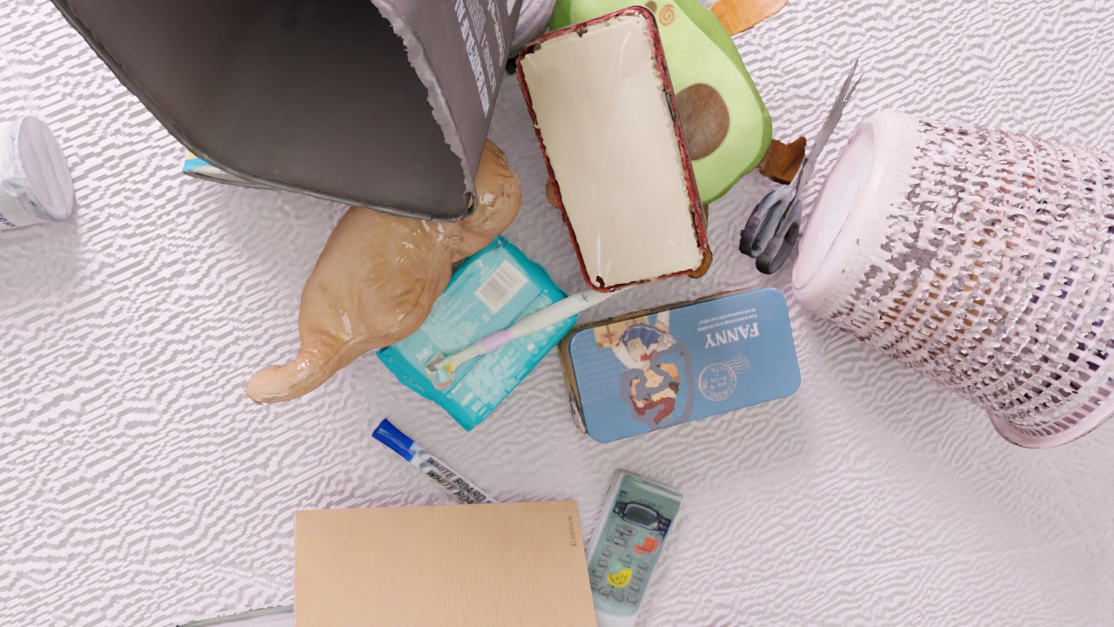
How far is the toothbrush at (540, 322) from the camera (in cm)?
56.0
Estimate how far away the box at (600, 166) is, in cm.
51.1
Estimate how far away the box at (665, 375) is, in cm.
60.6
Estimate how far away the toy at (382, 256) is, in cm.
53.6
